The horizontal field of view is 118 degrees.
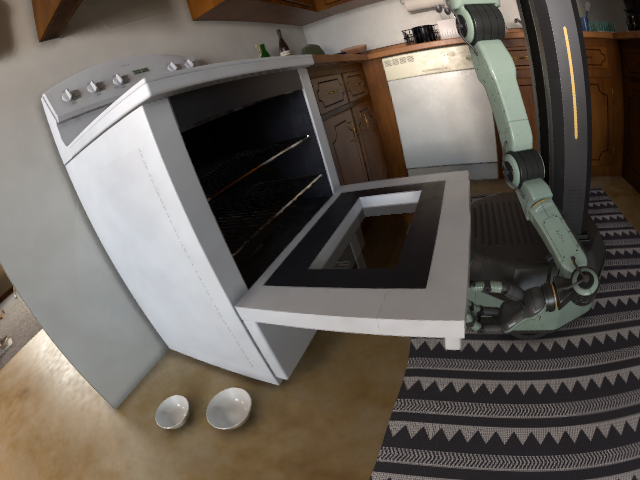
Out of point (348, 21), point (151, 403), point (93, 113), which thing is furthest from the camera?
point (348, 21)

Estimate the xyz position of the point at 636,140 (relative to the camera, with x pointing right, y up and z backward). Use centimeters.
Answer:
(177.8, 55.9, -103.3)

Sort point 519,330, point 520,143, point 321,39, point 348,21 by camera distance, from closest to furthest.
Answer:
point 520,143
point 519,330
point 348,21
point 321,39

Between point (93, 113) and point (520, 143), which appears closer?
point (520, 143)

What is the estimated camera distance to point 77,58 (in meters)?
0.79

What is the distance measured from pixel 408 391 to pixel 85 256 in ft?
3.79

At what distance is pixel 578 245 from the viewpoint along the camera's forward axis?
516 mm

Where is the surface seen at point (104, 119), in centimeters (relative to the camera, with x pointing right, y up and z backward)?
(-51.2, 28.6, -57.9)

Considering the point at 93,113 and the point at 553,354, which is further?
the point at 93,113

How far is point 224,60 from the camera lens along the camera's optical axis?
1507 millimetres

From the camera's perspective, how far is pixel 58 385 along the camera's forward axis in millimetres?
1099

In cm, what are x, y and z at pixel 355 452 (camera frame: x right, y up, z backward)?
(8.9, -53.3, -65.3)

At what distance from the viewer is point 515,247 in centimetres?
76.1

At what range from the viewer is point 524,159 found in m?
0.64

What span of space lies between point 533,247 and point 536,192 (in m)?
0.20

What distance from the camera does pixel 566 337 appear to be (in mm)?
701

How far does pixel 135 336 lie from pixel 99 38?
123.8 centimetres

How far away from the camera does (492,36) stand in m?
0.59

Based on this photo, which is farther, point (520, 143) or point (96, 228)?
point (96, 228)

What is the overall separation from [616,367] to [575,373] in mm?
142

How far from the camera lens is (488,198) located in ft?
3.44

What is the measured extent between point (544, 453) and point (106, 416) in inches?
57.13

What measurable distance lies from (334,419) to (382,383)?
17.4cm
